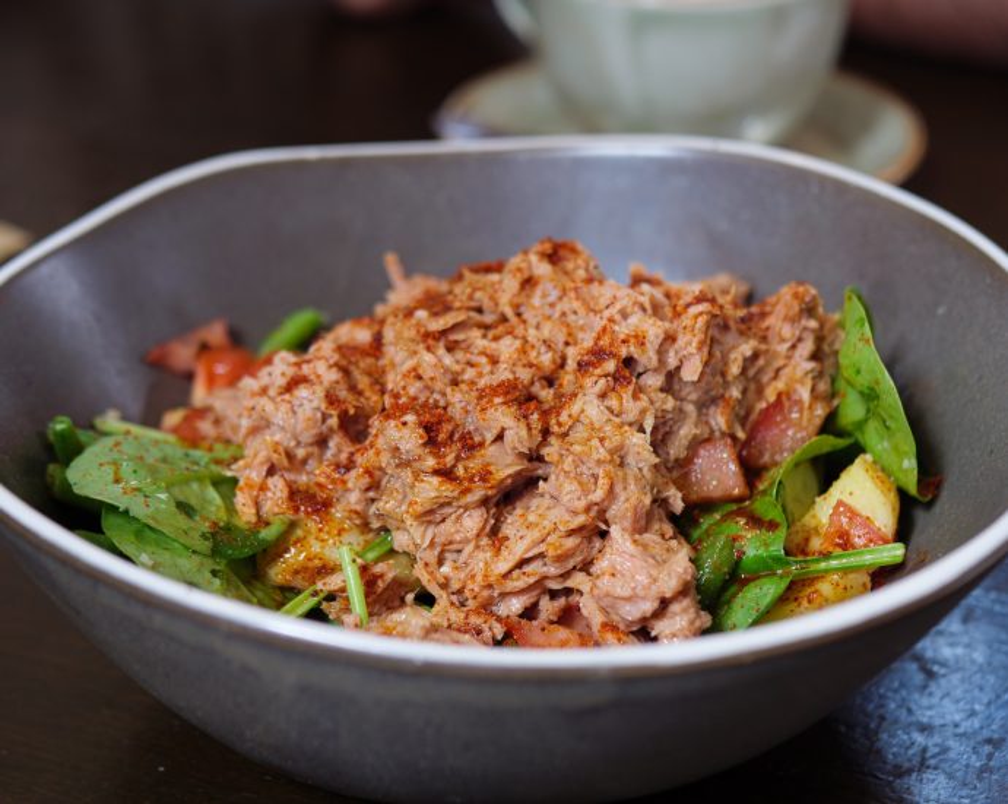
At what distance from the camera does the diced tomato at 189,347 appear, in millimetres? Digits only.
Answer: 387
Find which of the cooked food in bowl at 523,459 and the white saucer at 824,132 lies farther from the camera.
Answer: white saucer
how far apart the diced tomato at 189,347 and the white saucer at 824,132
I need it in millimetres. Digits only.
Answer: 252
What length does the cooked food in bowl at 523,459 have, in millimetres? Digits only.
Answer: 151
How much does the white saucer at 824,132 measure along its longest side, in millimetres? Digits only.
Answer: 148
